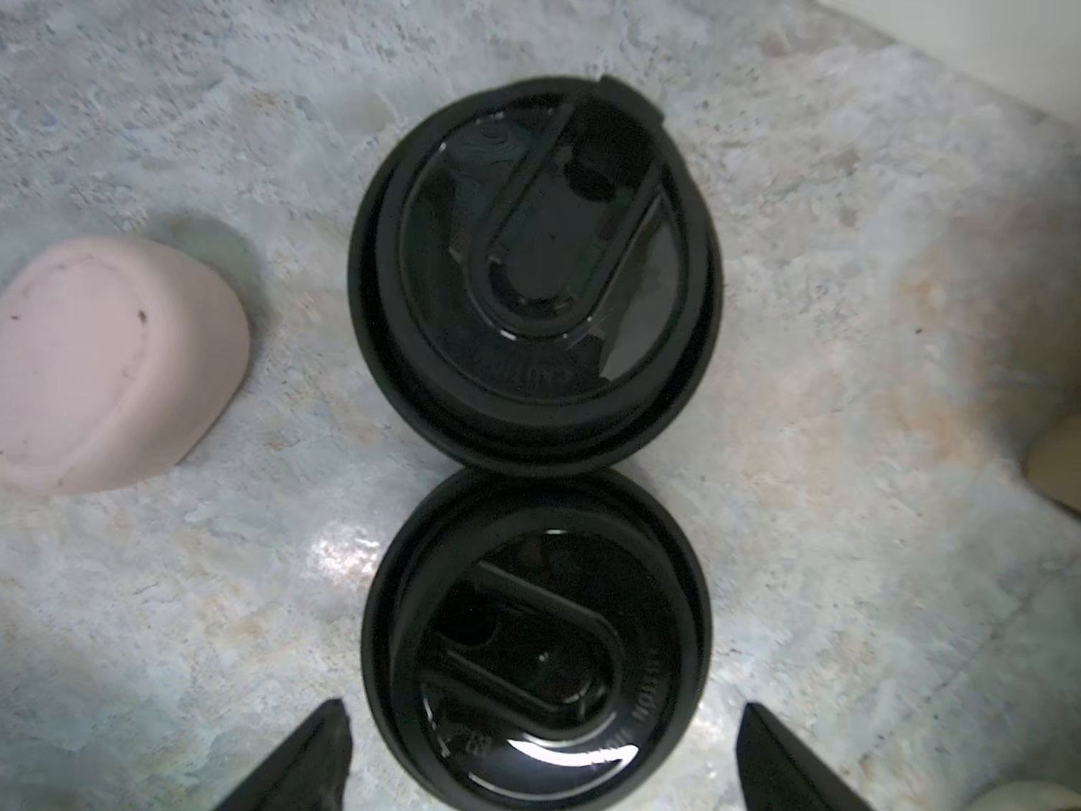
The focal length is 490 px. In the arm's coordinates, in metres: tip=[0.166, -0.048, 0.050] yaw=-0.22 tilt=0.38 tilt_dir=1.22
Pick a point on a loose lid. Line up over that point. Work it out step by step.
Loose lid: at (539, 661)
Going straight down, the gripper lands at: (533, 671)
Gap right in the picture ≈ 0.002 m
Gap up in the picture ≈ 0.001 m
Picture right, in the arm's axes = (cos(yaw), sin(yaw)) = (cos(-0.22), sin(-0.22)) = (0.976, -0.218)
Picture up, in the arm's axes = (-sin(yaw), cos(yaw)) = (0.218, 0.976)
Move = gap right · picture right + gap up · picture up = 0.002 · (0.976, -0.218) + 0.001 · (0.218, 0.976) = (0.002, 0.001) m
Goal = tip + move = (0.166, -0.048) + (0.002, 0.001) = (0.168, -0.047) m
Distance to move = √(0.002² + 0.001²) = 0.002 m
Lined up to begin with (within 0.02 m)? 0.002 < 0.02, so yes
